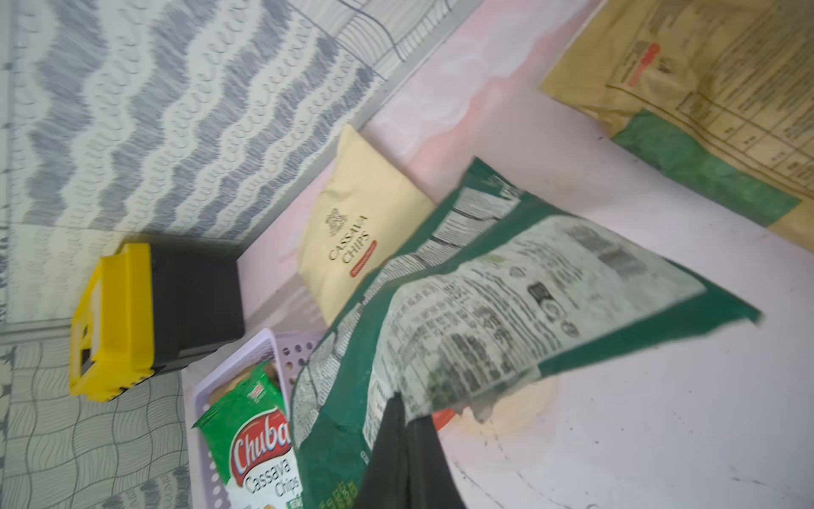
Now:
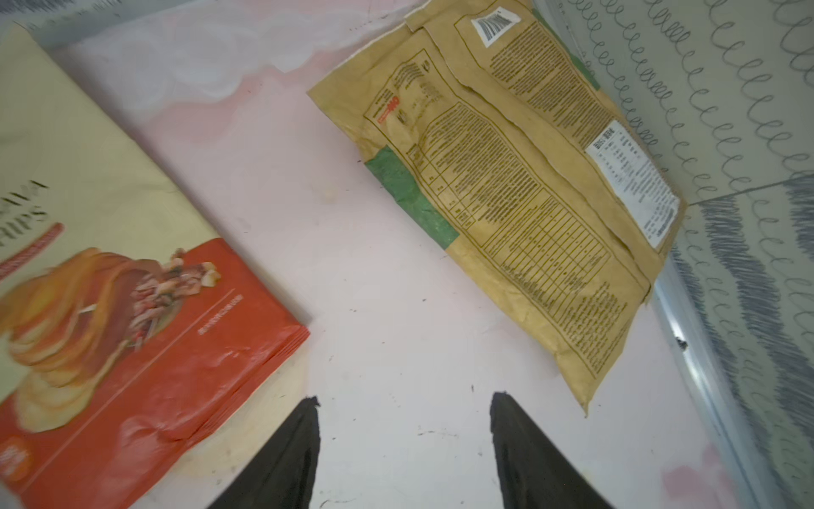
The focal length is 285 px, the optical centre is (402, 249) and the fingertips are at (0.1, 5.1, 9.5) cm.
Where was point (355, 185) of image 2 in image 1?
[598, 166]
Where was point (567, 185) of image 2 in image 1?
out of view
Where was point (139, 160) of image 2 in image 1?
[409, 189]
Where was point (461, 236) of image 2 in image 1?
[807, 202]
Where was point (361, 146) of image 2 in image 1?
[606, 120]
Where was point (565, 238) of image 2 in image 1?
out of view
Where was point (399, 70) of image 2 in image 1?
[656, 9]
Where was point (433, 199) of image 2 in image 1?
[735, 158]
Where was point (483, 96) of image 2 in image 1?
out of view
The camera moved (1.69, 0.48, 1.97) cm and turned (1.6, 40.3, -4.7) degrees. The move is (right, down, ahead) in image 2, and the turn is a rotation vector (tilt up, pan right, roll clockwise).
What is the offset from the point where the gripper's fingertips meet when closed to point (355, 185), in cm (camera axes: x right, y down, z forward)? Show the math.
Match in image 1: (598, 166)
Lens distortion: small
Corrected for the turn = (598, 166) rotated by (-1.6, -40.3, 4.7) degrees = (377, 194)
Parallax in x = 377 - 355 = 22 px
Pixels from centre = 377 - 402 = -25 px
Depth = (focal length · move right - pixels from centre · move ahead) / parallax = (285 · 1.69 - (-25) · 1.97) / 22 = (481.65 - (-49.25)) / 22 = 530.9 / 22 = 24.1 cm
Right of the camera ≈ -4.0 cm
Down from the camera ≈ -5.1 cm
Offset = (right, down, depth) - fingertips = (-4.0, -5.1, 24.1) - (0.1, 5.1, 9.5) = (-4.1, -10.2, 14.6) cm
Would the fingertips close on that exact spot? no
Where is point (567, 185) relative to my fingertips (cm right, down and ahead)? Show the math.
Match in image 1: out of view, so can't triangulate
Estimated depth ≈ 21.5 cm
Right of the camera ≈ 12.5 cm
Down from the camera ≈ -4.5 cm
Offset = (right, down, depth) - fingertips = (12.5, -4.5, 21.5) - (0.1, 5.1, 9.5) = (12.4, -9.6, 12.0) cm
Would the fingertips close on that exact spot? no
